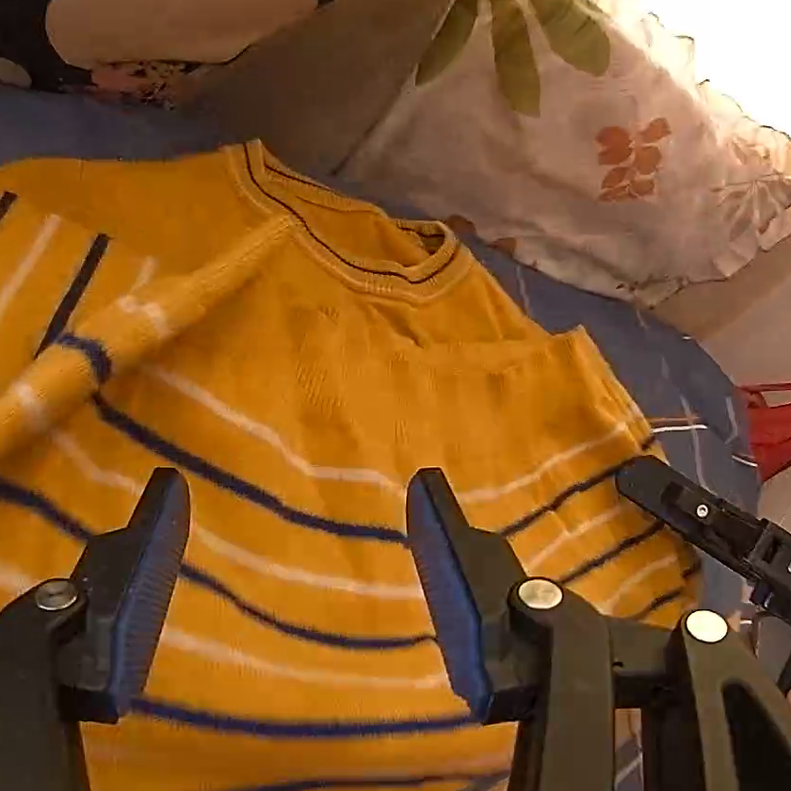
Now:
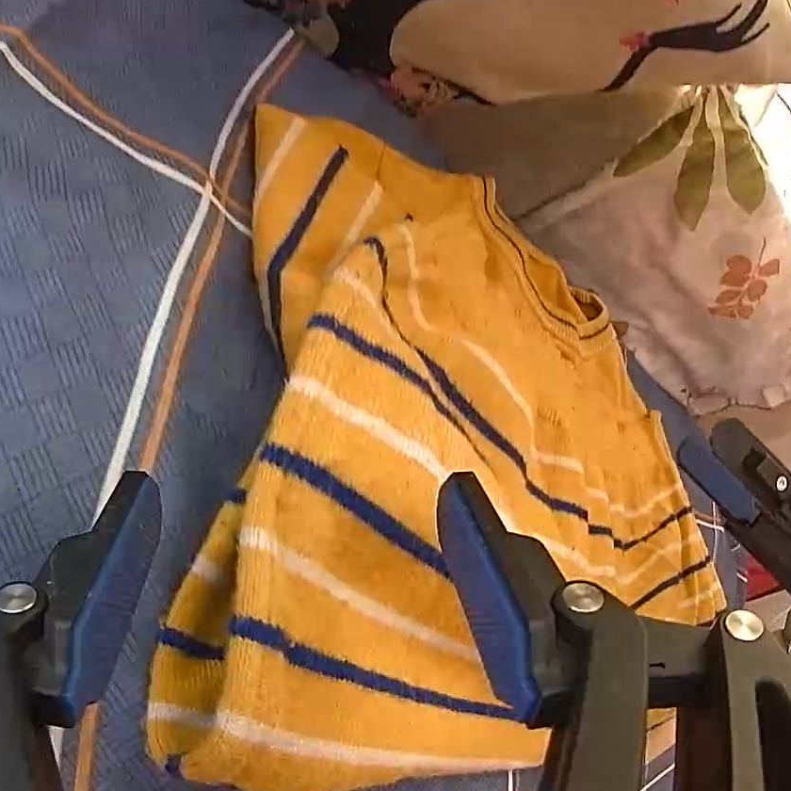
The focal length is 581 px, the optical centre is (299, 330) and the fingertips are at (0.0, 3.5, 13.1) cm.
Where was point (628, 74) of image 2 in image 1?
out of view
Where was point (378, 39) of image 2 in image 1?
[46, 54]
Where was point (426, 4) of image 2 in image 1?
[53, 3]
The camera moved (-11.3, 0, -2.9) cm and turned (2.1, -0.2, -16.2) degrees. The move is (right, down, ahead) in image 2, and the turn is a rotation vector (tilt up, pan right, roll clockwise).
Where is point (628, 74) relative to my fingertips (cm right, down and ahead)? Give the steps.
Same point in image 1: out of view, so can't triangulate
Depth ≈ 23.7 cm
Right of the camera ≈ 16.6 cm
Down from the camera ≈ -12.8 cm
Offset = (right, down, depth) − fingertips = (16.6, -12.8, 23.7) − (0.0, 3.5, 13.1) = (16.6, -16.3, 10.6) cm
If I closed now, would that point be between the fingertips? no
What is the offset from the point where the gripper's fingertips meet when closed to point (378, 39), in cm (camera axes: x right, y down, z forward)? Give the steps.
Same point in image 1: (46, 54)
Lens distortion: too large to triangulate
Depth ≈ 25.5 cm
Right of the camera ≈ 3.8 cm
Down from the camera ≈ -14.1 cm
Offset = (right, down, depth) − fingertips = (3.8, -14.1, 25.5) − (0.0, 3.5, 13.1) = (3.8, -17.6, 12.4) cm
If I closed now, would that point be between the fingertips? no
